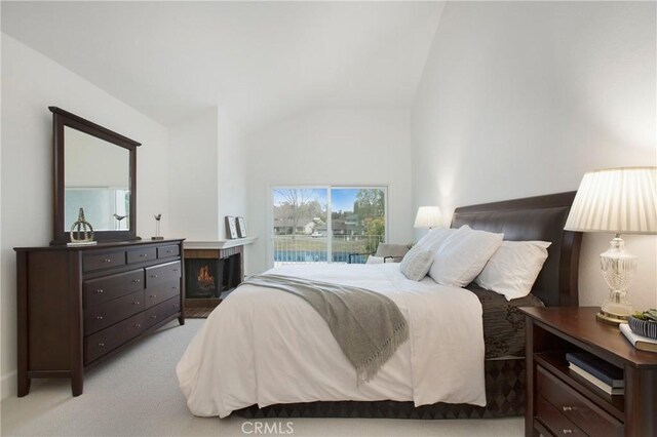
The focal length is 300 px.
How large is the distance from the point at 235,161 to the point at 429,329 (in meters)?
4.03

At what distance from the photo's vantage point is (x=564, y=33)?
70.8 inches

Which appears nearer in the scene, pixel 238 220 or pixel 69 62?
pixel 69 62

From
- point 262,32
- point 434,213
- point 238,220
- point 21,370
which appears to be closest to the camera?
point 21,370

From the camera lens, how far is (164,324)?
298 centimetres

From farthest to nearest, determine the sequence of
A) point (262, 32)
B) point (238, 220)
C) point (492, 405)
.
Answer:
1. point (238, 220)
2. point (262, 32)
3. point (492, 405)

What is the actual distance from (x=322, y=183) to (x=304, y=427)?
4.14 meters

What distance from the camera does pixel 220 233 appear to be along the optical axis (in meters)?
4.16

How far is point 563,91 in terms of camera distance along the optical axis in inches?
72.0

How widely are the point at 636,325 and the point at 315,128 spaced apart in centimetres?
497

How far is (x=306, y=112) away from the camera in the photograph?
5375 mm

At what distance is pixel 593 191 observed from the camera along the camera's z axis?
122 centimetres

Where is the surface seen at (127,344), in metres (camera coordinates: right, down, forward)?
(-1.62, 1.01, 2.43)

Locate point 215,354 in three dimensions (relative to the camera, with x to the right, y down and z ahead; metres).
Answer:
(-0.62, 0.75, 1.65)

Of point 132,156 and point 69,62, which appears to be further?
point 132,156

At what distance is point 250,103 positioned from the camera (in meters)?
4.31

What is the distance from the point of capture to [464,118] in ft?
10.3

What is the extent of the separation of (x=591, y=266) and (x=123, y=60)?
3.82 m

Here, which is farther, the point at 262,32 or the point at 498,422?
the point at 262,32

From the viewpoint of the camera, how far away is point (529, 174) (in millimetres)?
2158

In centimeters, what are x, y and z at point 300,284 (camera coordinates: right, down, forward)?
(-18, 43, 194)

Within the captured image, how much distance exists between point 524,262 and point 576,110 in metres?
0.93

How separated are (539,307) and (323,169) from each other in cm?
424
